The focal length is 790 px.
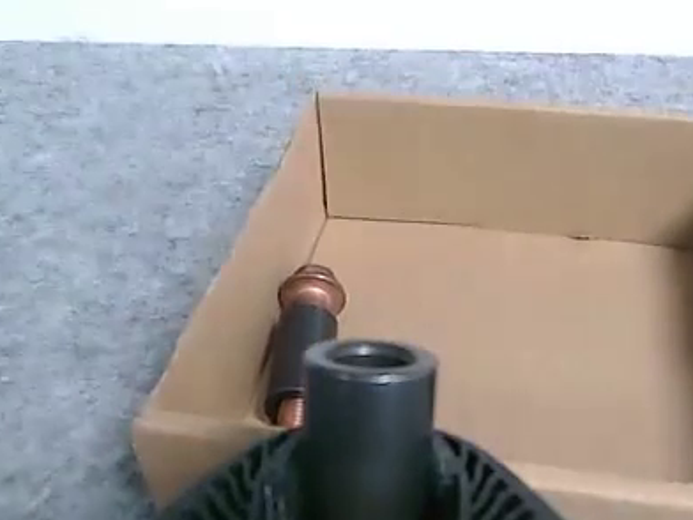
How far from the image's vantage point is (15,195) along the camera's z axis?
12.74 inches

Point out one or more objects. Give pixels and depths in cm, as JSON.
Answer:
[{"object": "black sleeve", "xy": [365, 473], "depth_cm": 11.1}]

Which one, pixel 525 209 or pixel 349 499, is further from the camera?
pixel 525 209

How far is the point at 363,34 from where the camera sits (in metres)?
0.416

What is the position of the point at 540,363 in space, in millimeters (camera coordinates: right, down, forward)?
(59, 31, 237)

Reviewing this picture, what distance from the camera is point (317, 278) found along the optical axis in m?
0.245

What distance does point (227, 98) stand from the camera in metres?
0.380

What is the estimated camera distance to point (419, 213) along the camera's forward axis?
0.291 meters

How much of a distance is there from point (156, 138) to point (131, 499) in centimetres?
18.5

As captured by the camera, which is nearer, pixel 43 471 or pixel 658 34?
pixel 43 471

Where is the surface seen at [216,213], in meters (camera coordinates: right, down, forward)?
(-0.049, -0.018, 0.309)

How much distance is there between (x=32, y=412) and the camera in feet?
0.771

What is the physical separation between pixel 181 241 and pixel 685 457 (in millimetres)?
185

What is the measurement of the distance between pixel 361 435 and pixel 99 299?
18.3 centimetres

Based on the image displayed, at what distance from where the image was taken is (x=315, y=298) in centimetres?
24.2

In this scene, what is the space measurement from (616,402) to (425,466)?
0.127 m

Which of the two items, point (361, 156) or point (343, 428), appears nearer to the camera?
point (343, 428)

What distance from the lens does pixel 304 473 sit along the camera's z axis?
11.6 centimetres
